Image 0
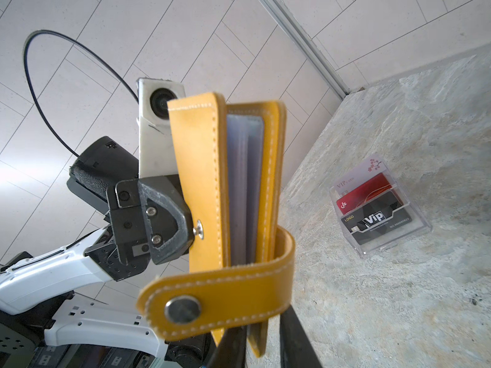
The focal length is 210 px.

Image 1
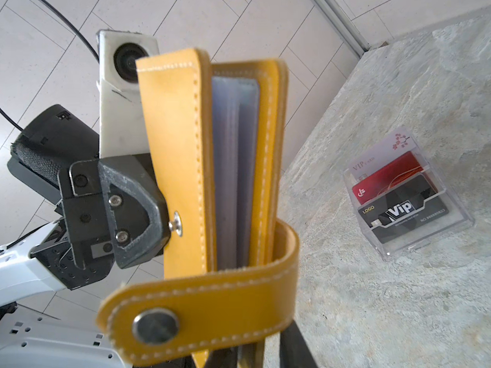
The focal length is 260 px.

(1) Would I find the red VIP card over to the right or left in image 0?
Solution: right
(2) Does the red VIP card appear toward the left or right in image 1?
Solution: right
